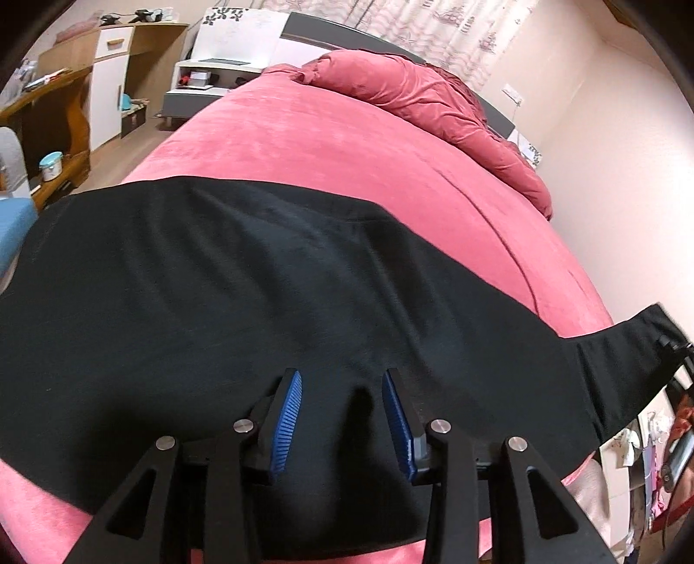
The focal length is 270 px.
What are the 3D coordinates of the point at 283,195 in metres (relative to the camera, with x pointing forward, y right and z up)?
(0.195, -0.046, 0.083)

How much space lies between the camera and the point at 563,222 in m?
1.576

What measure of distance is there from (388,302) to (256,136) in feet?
0.960

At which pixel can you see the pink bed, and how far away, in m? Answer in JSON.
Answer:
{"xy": [347, 143], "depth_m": 0.375}

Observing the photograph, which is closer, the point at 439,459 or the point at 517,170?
the point at 439,459

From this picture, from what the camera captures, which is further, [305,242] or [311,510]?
[305,242]

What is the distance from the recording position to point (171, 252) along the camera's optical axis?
13.3cm

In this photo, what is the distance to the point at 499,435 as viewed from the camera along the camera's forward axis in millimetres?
148

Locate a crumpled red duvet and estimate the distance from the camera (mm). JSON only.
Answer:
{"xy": [417, 100], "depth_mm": 828}

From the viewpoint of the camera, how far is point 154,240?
0.135 meters

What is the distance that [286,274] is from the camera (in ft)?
0.504

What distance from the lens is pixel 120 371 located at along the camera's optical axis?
0.289ft

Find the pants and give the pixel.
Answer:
[642, 343]

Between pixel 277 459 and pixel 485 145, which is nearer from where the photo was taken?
pixel 277 459

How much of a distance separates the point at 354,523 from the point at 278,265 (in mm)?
145

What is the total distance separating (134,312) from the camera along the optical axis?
0.106 metres

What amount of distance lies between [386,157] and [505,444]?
0.442 metres

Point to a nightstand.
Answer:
(208, 78)

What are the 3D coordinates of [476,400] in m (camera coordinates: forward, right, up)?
(0.159, 0.094, -0.069)

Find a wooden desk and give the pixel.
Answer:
(65, 100)

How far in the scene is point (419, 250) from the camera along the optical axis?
0.212 m

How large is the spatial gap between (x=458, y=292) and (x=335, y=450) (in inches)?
6.38
